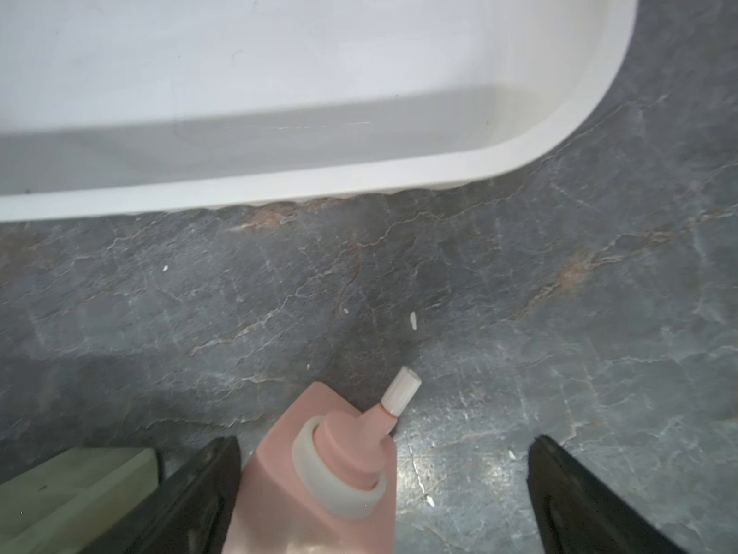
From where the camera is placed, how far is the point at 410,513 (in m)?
0.165

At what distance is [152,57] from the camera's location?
17.9 cm

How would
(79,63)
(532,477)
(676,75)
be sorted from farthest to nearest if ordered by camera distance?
(79,63)
(676,75)
(532,477)

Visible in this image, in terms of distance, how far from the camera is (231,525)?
0.310 feet

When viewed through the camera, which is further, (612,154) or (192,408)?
(192,408)

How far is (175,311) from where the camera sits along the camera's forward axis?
0.182 m

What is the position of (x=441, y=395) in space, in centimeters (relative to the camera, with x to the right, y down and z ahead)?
(3.9, 5.9, 16.3)

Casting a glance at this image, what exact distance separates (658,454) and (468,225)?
0.144m

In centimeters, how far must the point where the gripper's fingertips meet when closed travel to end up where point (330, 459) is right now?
1.7

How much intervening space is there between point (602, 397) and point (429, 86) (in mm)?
175

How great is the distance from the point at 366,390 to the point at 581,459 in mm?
115

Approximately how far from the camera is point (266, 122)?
0.173m

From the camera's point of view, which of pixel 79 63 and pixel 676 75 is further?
pixel 79 63

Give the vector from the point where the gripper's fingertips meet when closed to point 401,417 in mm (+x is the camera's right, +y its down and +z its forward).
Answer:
(12, 20, 71)

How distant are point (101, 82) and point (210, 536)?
8.81 inches

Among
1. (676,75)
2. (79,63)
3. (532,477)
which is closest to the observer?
(532,477)

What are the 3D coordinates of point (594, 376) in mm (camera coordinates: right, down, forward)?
(116, 48, 154)

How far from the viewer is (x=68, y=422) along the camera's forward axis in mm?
189

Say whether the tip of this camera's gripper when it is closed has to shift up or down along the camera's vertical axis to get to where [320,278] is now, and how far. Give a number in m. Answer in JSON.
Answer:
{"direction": "up", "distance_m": 0.049}

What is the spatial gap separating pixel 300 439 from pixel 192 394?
0.111 m

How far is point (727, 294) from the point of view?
0.146 meters

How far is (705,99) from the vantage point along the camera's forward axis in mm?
147

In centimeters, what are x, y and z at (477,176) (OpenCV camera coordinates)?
(3.2, -2.8, 9.0)

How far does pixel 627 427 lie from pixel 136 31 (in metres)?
0.332

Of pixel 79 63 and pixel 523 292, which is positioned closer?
pixel 523 292

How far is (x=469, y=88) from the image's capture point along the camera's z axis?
0.160m

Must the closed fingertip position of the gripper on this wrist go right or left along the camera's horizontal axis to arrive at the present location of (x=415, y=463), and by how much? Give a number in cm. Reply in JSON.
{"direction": "right", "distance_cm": 2.0}
